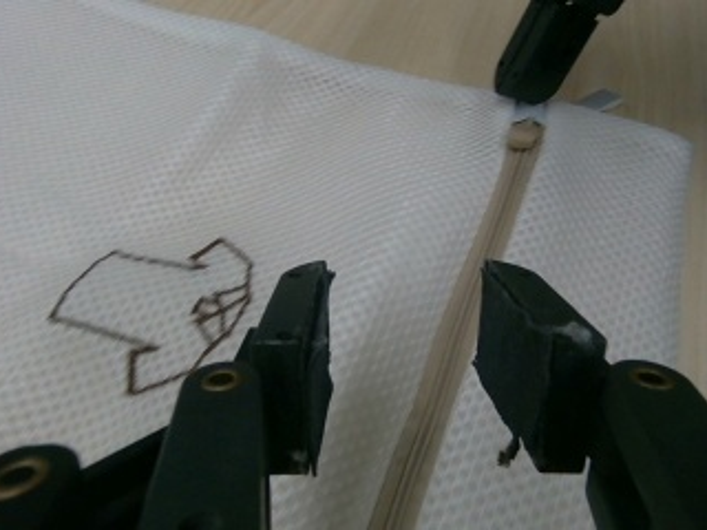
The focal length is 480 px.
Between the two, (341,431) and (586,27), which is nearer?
(341,431)

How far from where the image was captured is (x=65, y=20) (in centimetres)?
25.7

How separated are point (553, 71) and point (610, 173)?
0.157ft

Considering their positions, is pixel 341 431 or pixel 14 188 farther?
pixel 14 188

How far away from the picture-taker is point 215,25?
0.807 ft

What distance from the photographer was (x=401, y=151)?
0.670 feet

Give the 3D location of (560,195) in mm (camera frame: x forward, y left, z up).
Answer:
(189, -83, 28)

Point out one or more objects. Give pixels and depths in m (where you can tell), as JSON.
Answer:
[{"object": "zipper", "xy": [484, 255]}, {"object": "brown outline drawing", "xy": [157, 314], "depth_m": 0.164}]

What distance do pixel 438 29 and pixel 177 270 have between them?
0.190m

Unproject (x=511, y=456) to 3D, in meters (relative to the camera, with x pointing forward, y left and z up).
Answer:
(0.136, -0.046, -0.055)

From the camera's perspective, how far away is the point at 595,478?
6.9 cm

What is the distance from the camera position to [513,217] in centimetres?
18.5

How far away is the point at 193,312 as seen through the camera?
6.46 inches

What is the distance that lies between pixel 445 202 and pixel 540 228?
0.037 metres

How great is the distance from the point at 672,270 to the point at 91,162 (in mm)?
234

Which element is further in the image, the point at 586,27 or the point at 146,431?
the point at 586,27

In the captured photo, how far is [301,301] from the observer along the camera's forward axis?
8.1cm

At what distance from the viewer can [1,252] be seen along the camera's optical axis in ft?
0.591
